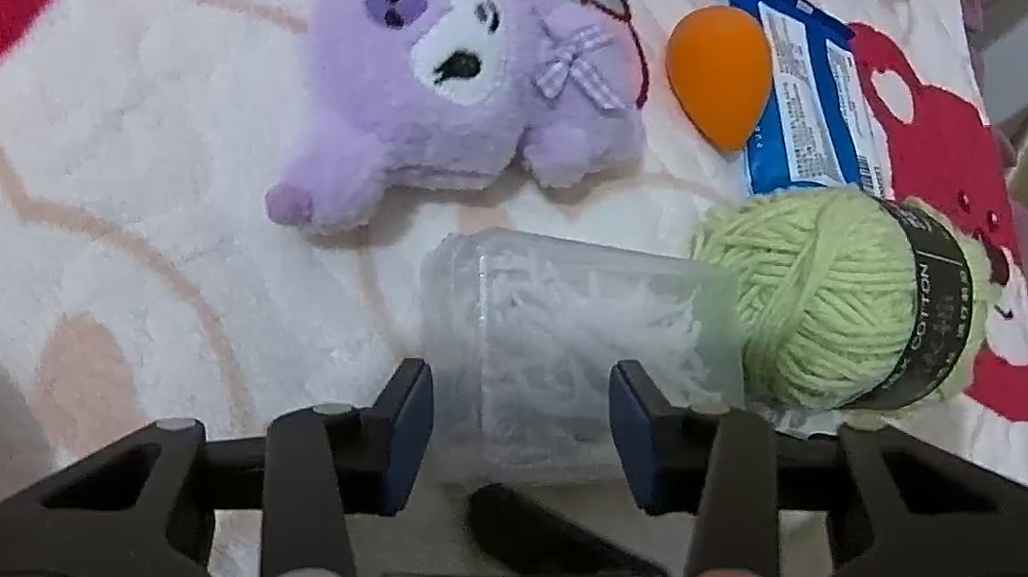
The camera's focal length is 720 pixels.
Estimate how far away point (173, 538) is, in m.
0.068
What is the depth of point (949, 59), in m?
0.407
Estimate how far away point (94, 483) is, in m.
0.075
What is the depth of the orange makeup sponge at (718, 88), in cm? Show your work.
Real size ≈ 5.2 cm
Edges: (718, 5), (718, 147)
Size in the image = 147 - 5 = 142 px
Depth = focal length × real size / size in the image = 720 × 5.2 / 142 = 26.4 cm
